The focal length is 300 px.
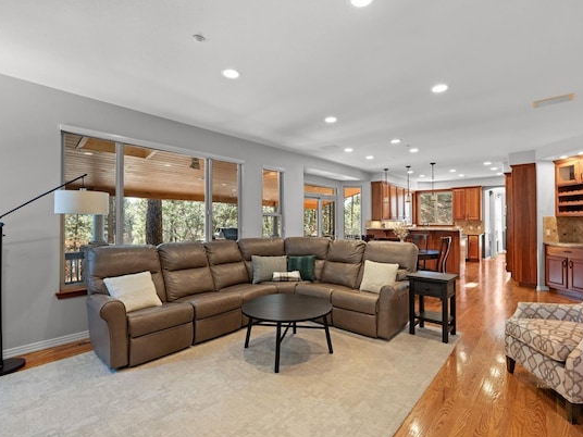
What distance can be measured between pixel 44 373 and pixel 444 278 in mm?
4001

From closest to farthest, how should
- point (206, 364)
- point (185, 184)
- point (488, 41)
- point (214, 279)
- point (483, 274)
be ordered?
1. point (488, 41)
2. point (206, 364)
3. point (214, 279)
4. point (185, 184)
5. point (483, 274)

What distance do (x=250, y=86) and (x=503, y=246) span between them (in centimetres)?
1204

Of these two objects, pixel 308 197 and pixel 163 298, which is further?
pixel 308 197

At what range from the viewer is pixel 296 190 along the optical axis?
6.28 meters

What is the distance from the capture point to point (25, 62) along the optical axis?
2919mm

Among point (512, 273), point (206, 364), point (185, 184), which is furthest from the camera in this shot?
point (512, 273)

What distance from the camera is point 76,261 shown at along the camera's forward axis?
12.1 feet

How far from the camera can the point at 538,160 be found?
5522 mm

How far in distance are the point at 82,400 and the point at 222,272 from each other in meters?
2.00

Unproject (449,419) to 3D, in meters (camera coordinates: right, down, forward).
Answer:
(1.09, 1.37, 1.96)

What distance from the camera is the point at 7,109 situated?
3199 mm

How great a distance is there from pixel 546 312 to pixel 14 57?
5217 mm

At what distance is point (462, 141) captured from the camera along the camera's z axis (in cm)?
522

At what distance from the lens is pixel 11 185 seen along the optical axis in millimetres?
3211

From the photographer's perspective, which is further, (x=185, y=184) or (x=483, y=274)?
(x=483, y=274)

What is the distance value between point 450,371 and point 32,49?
4.61m

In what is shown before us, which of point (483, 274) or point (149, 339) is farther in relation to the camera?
point (483, 274)

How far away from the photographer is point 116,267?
331 centimetres

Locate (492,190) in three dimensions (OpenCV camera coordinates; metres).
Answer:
(6.91, -0.95, 9.86)

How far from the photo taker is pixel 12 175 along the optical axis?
322cm

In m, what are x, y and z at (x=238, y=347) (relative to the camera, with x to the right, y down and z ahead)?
(-0.55, 1.37, 3.18)

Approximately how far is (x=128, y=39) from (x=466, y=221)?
10.5 metres
